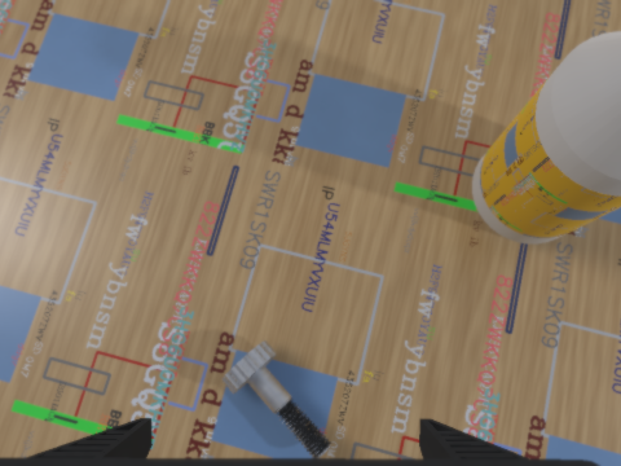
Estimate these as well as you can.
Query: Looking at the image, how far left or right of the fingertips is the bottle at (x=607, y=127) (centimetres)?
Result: 10.8 cm to the right
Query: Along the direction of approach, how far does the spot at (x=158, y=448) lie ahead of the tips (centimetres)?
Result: 12.3 cm
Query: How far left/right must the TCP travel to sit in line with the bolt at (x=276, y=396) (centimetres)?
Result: 1.0 cm to the left
